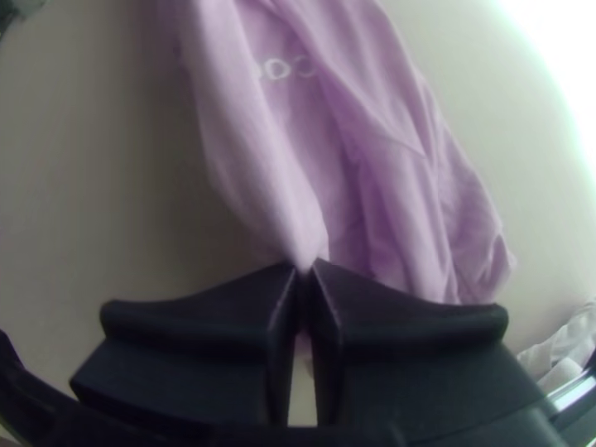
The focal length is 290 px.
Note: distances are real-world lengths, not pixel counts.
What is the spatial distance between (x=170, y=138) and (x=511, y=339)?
1.099 feet

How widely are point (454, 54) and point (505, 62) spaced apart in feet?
0.288

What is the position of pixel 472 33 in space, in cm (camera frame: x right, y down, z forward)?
(19.9, -20.9, 22.2)

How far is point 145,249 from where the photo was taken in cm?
17.3

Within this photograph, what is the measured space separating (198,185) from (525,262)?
285 millimetres

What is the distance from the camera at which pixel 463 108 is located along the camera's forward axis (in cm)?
20.8

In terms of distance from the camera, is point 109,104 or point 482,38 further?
point 482,38

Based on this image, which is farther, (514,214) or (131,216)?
(514,214)

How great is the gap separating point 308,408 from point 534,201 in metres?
0.272

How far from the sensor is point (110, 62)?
180 millimetres

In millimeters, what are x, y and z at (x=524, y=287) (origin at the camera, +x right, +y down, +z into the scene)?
(209, 68, 199)

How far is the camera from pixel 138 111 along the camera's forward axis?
0.180 meters

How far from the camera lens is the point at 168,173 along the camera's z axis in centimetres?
17.9

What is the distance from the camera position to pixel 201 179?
0.181 m

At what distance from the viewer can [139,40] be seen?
0.184m

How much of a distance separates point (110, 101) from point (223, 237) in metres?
0.147

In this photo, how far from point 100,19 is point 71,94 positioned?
0.312ft

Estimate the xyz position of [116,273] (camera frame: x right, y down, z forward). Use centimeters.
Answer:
(-12.7, 3.9, 16.9)

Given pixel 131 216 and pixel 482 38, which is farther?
pixel 482 38

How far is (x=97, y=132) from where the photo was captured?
175 mm

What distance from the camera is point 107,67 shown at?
0.179 m
